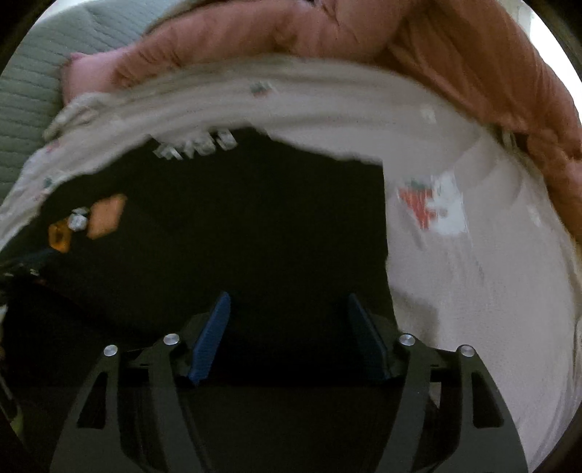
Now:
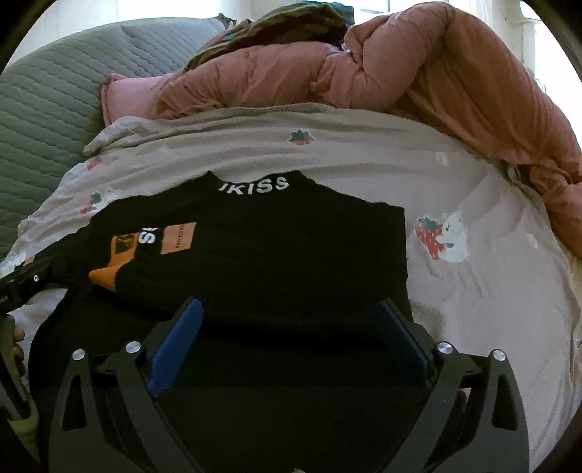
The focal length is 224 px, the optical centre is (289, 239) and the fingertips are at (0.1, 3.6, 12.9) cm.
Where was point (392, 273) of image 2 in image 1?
[369, 247]
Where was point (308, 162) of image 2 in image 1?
[265, 115]
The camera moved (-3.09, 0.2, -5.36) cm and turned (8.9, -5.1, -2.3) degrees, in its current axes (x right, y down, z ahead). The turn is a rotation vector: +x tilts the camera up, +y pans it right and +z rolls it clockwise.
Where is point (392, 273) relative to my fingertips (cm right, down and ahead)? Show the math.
Match in image 1: (369, 247)
Lens distortion: too large to triangulate
Depth ≈ 19.1 cm
Right of the camera ≈ 9.6 cm
Down from the camera ≈ 3.1 cm
Offset = (right, down, depth) - fingertips = (9.6, 3.1, 19.1) - (0.1, 3.6, 12.9) = (9.5, -0.5, 6.2) cm
Between the fingers? no
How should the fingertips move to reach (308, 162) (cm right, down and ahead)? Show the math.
Match in image 1: (265, 115)
Lens distortion: too large to triangulate
Depth ≈ 32.9 cm
Right of the camera ≈ 3.0 cm
Down from the camera ≈ -11.9 cm
Offset = (right, down, depth) - fingertips = (3.0, -11.9, 32.9) - (0.1, 3.6, 12.9) = (2.9, -15.5, 20.0) cm
Between the fingers? no
